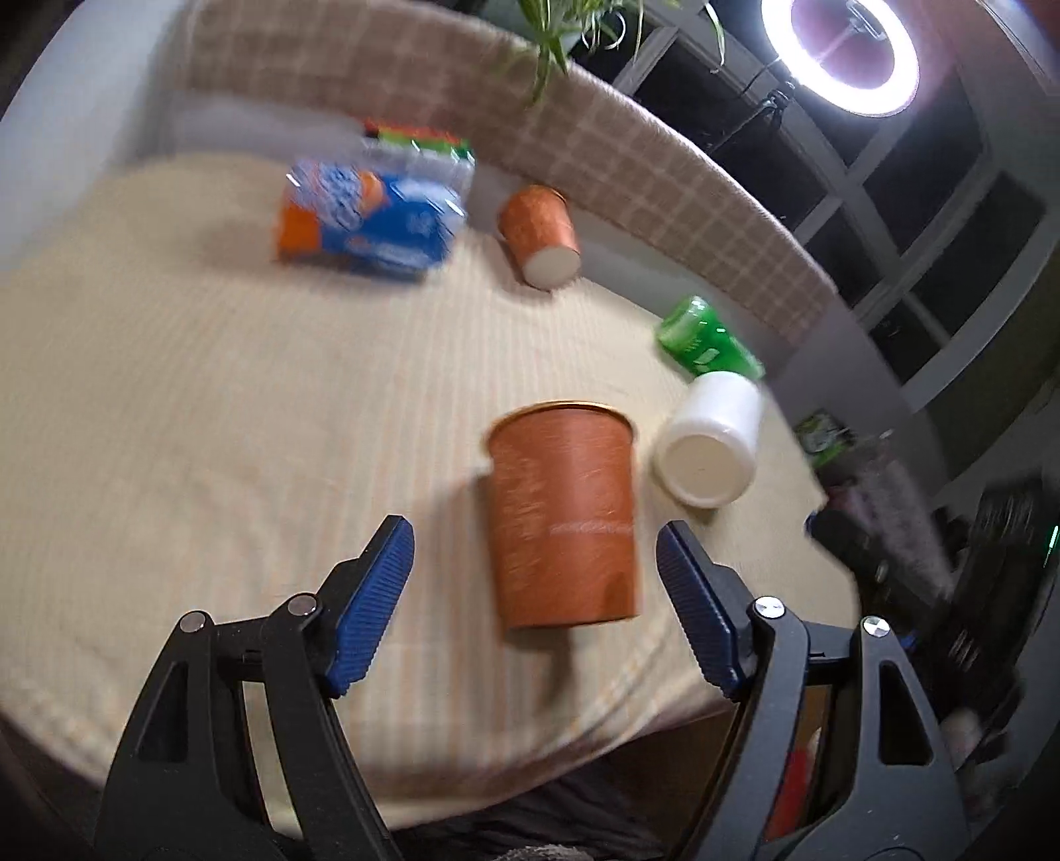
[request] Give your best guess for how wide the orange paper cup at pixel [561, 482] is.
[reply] 58 millimeters
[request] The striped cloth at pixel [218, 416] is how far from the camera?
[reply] 145 millimeters
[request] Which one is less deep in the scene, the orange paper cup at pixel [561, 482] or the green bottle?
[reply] the orange paper cup
